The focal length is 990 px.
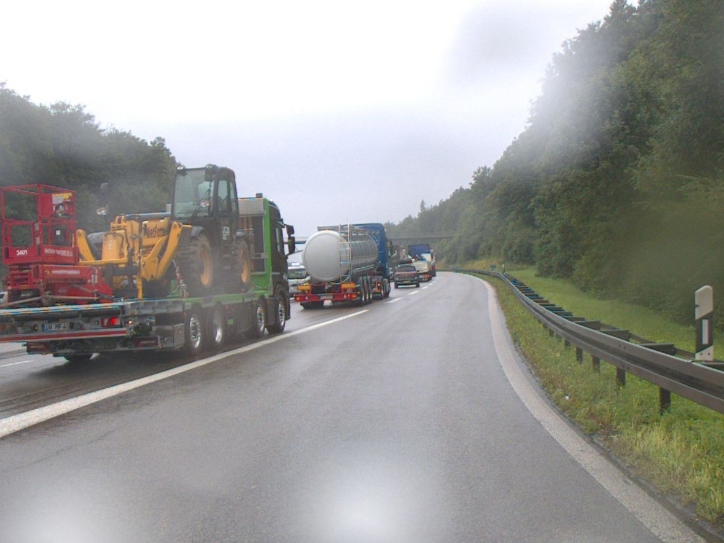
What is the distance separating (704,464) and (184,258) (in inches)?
505

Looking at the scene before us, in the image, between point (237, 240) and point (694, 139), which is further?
point (694, 139)

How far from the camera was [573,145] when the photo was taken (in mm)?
43967

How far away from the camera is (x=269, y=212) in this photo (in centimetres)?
2354

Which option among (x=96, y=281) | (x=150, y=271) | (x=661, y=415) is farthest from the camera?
(x=150, y=271)

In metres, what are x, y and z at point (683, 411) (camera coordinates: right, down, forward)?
(3.10, 1.28, 9.61)

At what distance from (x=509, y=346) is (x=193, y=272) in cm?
626

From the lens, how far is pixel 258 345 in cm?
1948

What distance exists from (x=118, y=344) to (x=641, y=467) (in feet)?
35.0

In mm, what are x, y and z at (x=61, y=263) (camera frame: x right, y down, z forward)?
(-4669, -122, 15325)

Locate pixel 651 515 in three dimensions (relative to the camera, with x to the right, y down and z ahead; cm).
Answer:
(184, 148, 633)

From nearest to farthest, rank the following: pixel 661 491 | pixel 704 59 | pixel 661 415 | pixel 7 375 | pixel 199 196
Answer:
1. pixel 661 491
2. pixel 661 415
3. pixel 7 375
4. pixel 199 196
5. pixel 704 59

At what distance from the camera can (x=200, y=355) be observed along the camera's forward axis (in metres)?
17.8

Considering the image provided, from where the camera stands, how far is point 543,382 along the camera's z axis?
1325 cm

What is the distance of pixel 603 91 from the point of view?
4518 centimetres

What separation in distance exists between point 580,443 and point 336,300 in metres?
31.2

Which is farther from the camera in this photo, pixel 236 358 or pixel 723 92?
pixel 723 92

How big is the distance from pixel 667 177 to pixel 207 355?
1924cm

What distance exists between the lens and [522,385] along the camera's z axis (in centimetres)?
1325

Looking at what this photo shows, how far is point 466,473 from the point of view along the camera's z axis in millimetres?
7387

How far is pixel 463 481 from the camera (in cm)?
716

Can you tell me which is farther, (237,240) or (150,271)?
(237,240)

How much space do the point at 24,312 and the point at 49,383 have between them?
9.37 feet
